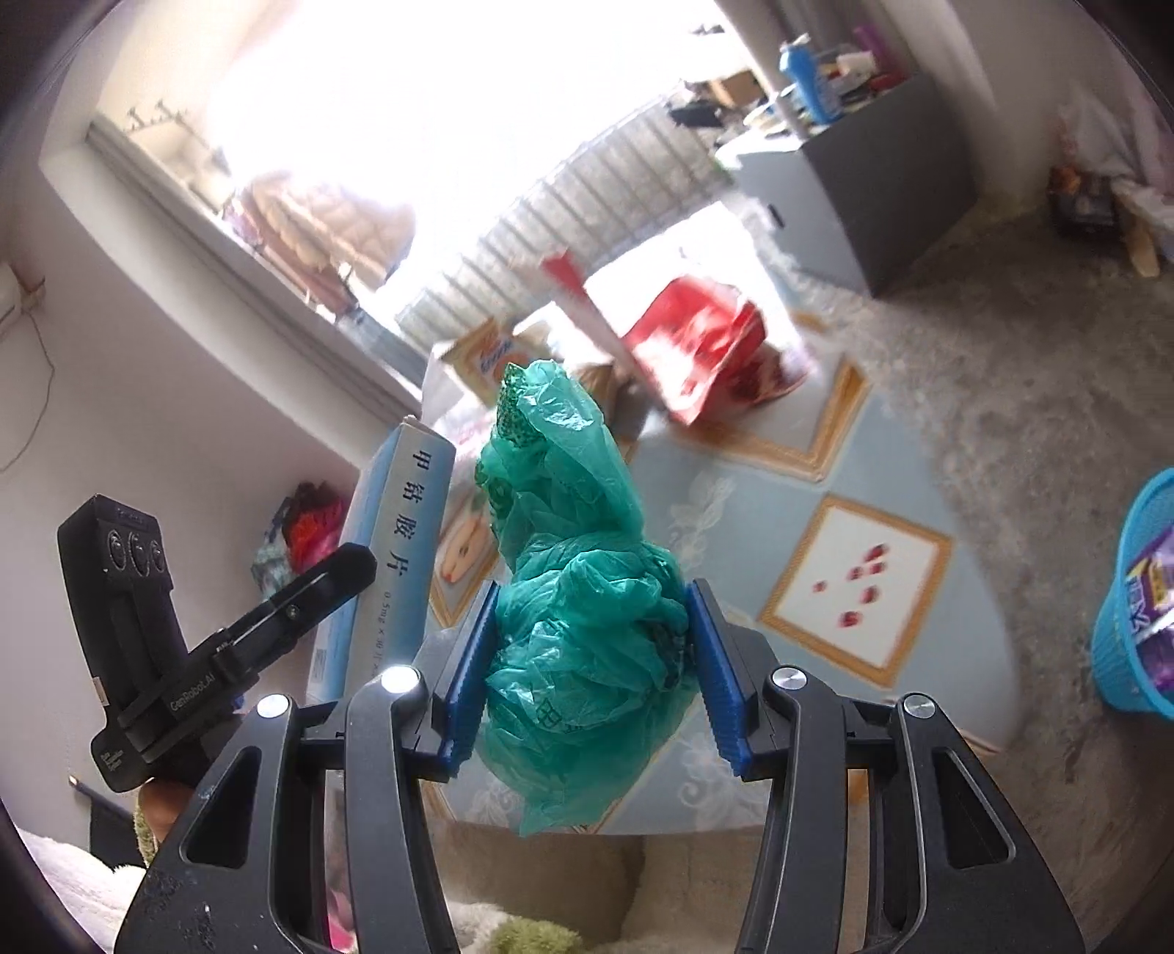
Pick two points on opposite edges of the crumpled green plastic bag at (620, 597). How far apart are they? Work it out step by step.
Physical size ~ 4.6 cm
Opposite edges: (499, 597), (686, 597)
Size in the image = 686 - 499 = 187 px
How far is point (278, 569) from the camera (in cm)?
111.3
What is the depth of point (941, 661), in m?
0.12
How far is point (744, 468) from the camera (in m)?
0.23
